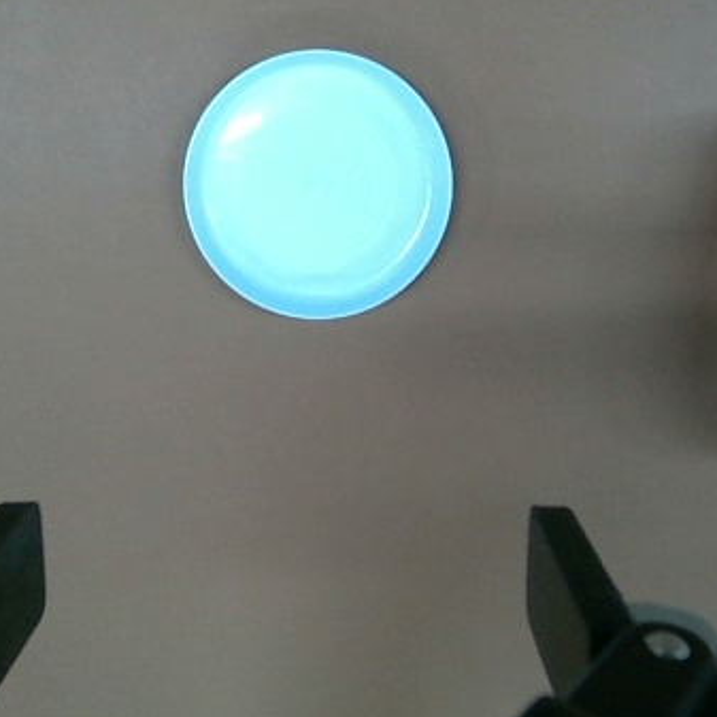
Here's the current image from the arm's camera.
how far r the fingers from the light blue plate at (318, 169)
Measure in m. Reply in plain English.
The distance separating the light blue plate from the fingertips is 0.433 m.
